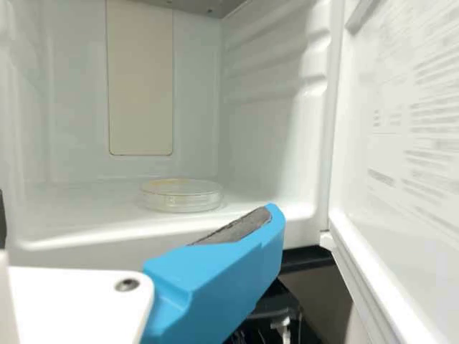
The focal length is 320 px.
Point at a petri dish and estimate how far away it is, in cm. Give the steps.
Pixel: (182, 201)
Edges: (143, 195), (221, 195)
Apparent size = 221 - 143 = 78 px
Real size ≈ 8.3 cm
Distance from the camera = focal length * real size / apparent size = 320 * 8.3 / 78 = 34.1 cm
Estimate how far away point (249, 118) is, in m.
0.46
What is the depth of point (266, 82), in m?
0.42
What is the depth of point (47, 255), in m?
0.23
